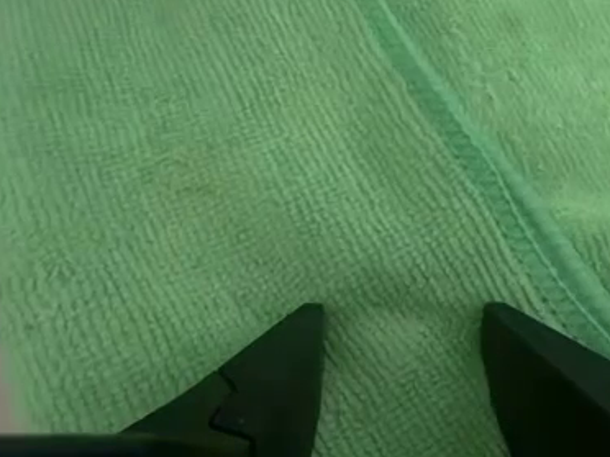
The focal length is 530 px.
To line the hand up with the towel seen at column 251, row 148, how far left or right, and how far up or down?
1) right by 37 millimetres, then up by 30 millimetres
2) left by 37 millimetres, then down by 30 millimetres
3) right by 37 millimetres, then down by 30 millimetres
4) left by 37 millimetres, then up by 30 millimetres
4
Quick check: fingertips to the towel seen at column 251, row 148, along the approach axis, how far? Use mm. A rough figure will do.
28 millimetres
